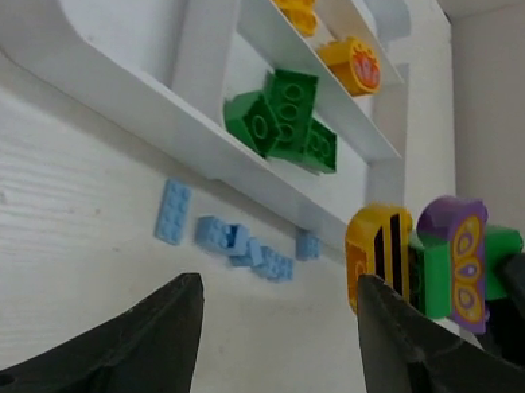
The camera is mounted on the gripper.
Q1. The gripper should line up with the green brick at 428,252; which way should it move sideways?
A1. right

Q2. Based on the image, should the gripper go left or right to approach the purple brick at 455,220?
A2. right

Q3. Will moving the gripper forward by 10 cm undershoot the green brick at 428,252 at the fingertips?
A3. Nope.

